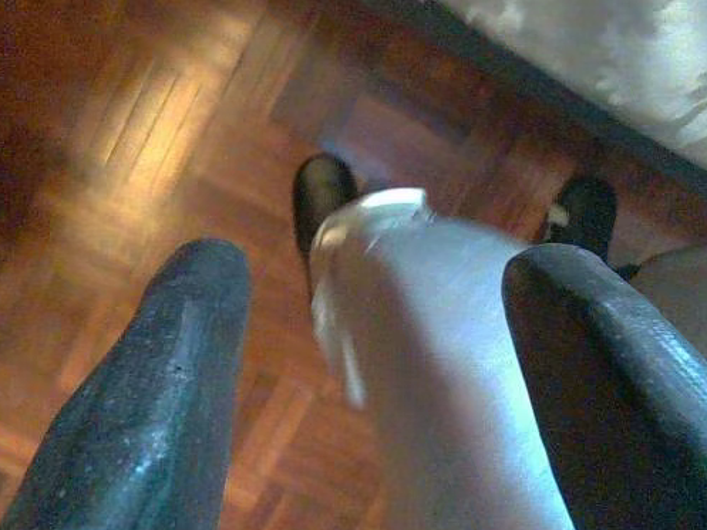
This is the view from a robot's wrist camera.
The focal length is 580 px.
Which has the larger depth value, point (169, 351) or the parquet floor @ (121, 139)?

the parquet floor @ (121, 139)

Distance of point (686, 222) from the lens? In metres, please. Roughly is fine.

roughly 0.67 m

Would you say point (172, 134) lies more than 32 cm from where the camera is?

yep

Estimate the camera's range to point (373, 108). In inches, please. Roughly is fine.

roughly 24 in

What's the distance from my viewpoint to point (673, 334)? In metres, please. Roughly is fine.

roughly 0.07 m

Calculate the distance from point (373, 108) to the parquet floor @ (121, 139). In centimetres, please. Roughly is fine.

roughly 27 cm

